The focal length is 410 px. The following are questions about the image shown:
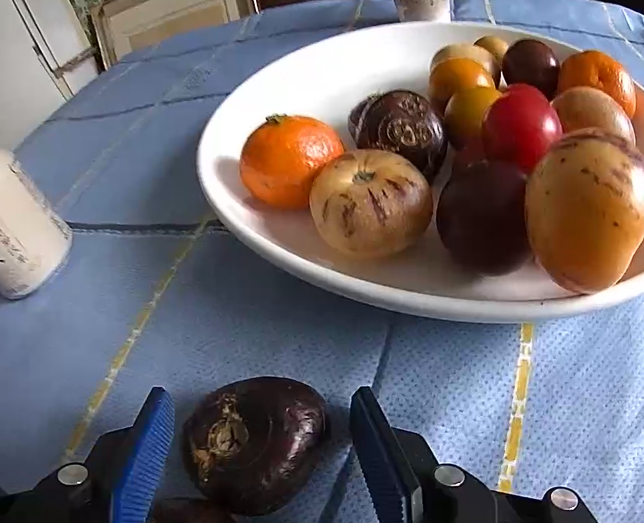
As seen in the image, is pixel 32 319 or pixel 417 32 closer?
pixel 32 319

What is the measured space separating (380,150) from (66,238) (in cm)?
19.8

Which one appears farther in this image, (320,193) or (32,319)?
(32,319)

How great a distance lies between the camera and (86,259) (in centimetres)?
21.8

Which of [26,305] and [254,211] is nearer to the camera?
[254,211]

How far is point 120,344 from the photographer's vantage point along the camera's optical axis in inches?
6.57

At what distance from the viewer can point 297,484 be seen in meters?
0.105

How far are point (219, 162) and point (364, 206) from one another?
0.083 metres

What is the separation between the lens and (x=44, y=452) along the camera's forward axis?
133mm

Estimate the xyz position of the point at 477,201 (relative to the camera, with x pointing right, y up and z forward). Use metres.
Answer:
(0.050, 0.020, 0.124)

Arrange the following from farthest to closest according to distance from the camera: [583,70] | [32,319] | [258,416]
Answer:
[32,319] → [583,70] → [258,416]

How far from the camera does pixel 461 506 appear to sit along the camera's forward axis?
0.065 meters

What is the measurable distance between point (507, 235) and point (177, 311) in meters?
0.137

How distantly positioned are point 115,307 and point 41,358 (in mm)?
52

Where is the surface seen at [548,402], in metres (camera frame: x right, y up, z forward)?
(0.077, -0.044, 0.115)

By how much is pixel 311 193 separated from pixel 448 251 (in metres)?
0.054

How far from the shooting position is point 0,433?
14.3 cm

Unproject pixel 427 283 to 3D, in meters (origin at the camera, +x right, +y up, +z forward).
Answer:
(0.036, -0.007, 0.136)

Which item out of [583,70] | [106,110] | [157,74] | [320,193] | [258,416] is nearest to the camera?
[258,416]

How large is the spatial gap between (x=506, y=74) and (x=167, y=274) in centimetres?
22.3

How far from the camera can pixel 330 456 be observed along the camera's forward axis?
0.119 metres

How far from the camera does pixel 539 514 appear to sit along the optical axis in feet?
0.213

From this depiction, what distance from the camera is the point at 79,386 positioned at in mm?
155
